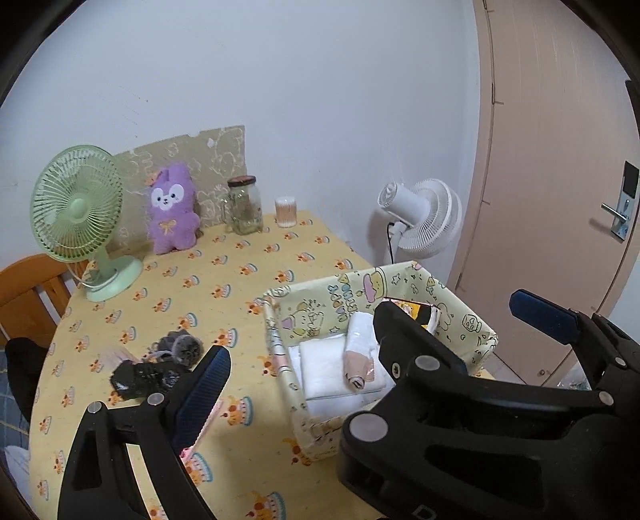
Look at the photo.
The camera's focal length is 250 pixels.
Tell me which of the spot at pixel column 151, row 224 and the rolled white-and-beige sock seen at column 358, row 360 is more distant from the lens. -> the spot at pixel column 151, row 224
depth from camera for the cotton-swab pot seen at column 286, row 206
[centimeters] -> Depth: 60.5 cm.
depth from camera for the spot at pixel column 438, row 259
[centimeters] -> The camera is 122.1 cm from the spot at pixel column 438, row 259.
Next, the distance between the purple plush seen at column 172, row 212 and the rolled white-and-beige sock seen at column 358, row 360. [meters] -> My estimate is 0.528 m.
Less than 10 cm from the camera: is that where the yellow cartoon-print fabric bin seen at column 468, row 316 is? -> no
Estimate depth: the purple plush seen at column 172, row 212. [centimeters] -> The depth is 49.2 cm.
